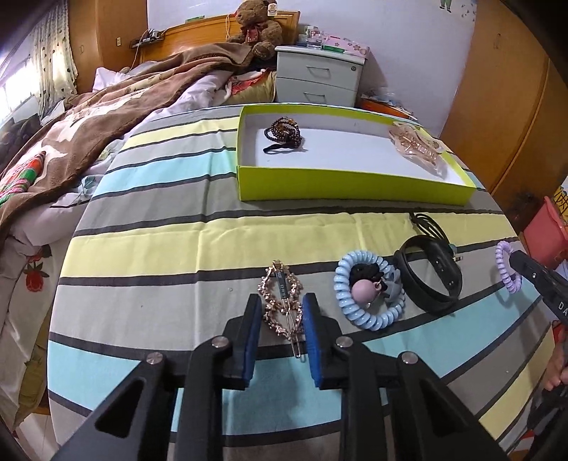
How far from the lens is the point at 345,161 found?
0.723 feet

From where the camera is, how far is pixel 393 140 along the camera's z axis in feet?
0.87

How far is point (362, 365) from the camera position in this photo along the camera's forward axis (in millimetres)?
64

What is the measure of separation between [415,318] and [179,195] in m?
0.21

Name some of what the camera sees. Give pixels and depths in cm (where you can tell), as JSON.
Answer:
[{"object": "gold ornate hair clip", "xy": [282, 301], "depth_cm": 12.8}, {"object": "lime-green shallow cardboard tray", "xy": [351, 193], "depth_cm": 17.8}, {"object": "striped sheet", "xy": [149, 248], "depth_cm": 14.5}, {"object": "black strap band", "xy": [431, 273]}, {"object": "light blue spiral hair tie", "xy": [369, 289]}]

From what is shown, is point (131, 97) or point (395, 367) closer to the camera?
point (395, 367)

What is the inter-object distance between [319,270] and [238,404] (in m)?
0.10

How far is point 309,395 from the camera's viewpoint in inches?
3.85

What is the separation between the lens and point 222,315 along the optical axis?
0.402 feet

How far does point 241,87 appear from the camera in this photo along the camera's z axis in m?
0.73

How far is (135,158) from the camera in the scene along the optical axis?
21.8 cm

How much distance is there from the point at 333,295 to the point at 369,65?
1.43 meters

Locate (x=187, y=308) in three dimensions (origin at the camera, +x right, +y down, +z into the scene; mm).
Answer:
(-58, 40, 123)

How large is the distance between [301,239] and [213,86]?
0.72m

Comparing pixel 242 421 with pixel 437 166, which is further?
pixel 437 166

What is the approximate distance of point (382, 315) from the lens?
119mm

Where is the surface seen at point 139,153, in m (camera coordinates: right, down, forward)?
(-0.185, -0.120, 0.225)

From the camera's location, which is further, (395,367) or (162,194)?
(162,194)
